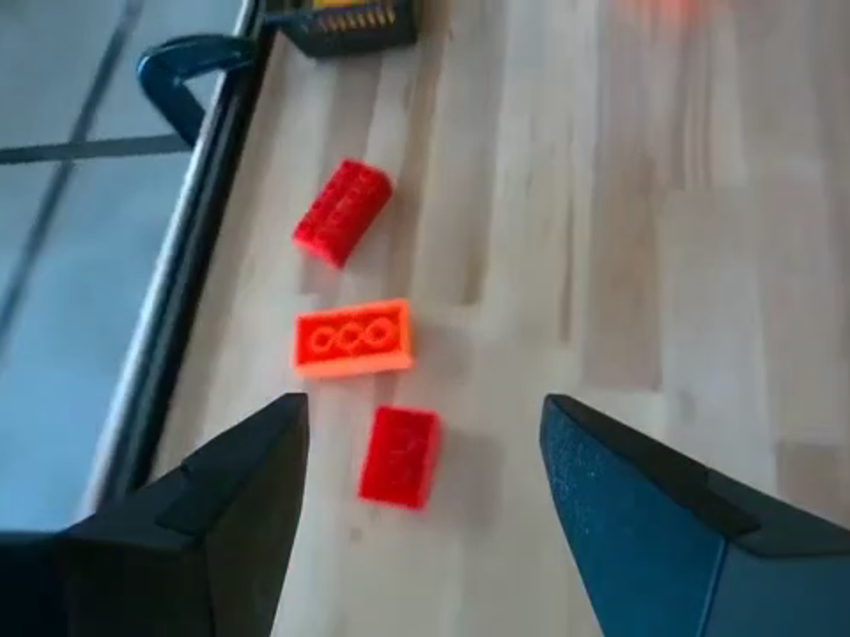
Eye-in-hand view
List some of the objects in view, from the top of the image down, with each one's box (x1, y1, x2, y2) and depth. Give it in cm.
1. red toy brick: [294, 159, 393, 267]; 34.7 cm
2. orange toy brick: [294, 299, 413, 379]; 31.1 cm
3. red toy brick: [358, 407, 441, 510]; 27.9 cm

